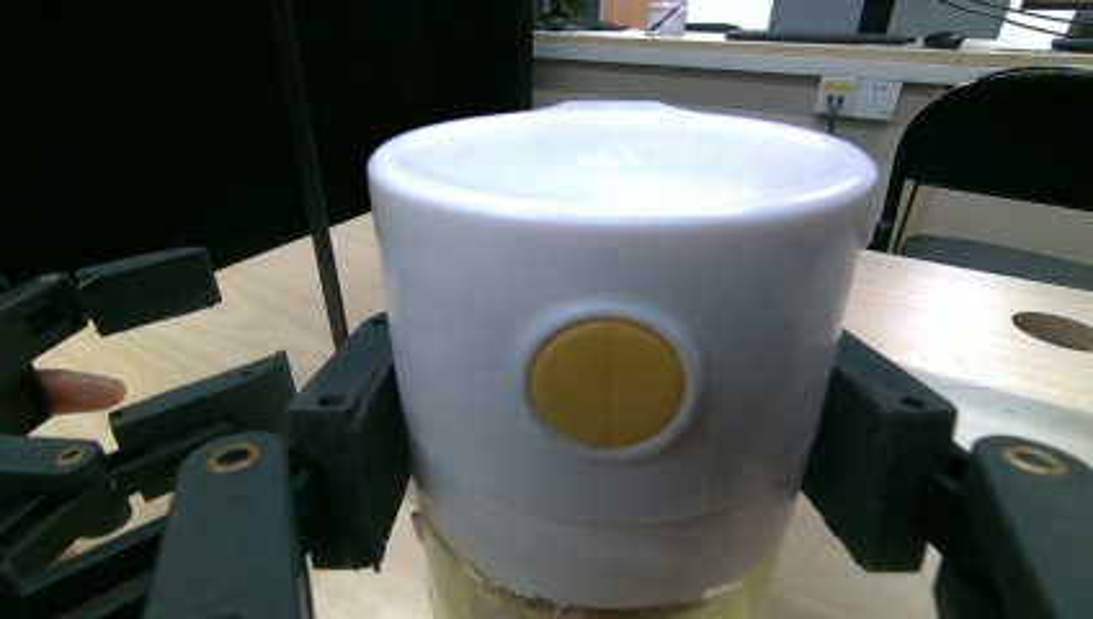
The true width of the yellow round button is 0.6in.
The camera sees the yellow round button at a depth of 2.2in.
